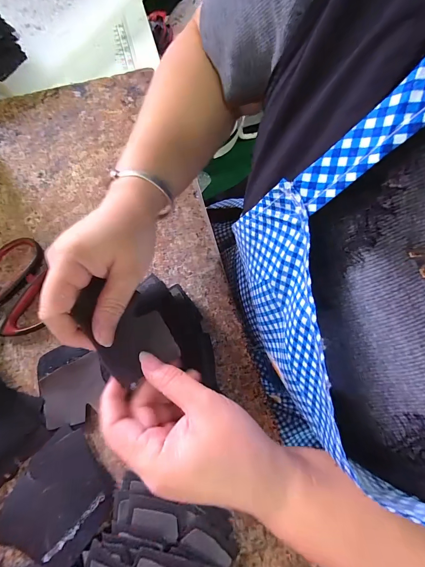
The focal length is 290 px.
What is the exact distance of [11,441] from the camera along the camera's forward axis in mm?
256

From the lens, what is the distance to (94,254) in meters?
0.188

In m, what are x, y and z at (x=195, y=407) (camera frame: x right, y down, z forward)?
(-0.012, 0.079, 0.190)

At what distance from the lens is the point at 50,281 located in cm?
17.7

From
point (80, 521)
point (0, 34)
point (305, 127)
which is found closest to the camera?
point (305, 127)

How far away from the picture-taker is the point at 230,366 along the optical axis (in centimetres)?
31.5

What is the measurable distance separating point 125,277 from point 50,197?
20.8 cm

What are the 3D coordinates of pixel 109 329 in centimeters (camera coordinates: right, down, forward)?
(-7.3, 3.2, 19.9)

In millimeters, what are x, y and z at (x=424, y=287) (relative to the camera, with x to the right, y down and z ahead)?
(102, 1, 155)

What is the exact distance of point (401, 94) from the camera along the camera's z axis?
12.8 cm

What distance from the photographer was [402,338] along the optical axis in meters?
0.154

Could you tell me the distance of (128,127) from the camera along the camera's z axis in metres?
0.362

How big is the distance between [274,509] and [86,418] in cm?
18.8

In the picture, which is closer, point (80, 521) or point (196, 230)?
point (80, 521)

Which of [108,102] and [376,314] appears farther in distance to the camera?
[108,102]

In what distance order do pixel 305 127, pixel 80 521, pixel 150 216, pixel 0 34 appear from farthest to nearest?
1. pixel 0 34
2. pixel 80 521
3. pixel 150 216
4. pixel 305 127

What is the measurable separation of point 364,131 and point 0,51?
44.0 centimetres

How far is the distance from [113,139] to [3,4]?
28.2 cm

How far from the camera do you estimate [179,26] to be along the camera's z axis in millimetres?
751

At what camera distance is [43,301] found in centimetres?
17.5

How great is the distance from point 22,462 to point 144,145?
12.15 inches

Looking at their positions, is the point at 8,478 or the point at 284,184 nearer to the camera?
the point at 284,184

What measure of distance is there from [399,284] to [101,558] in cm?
30.2
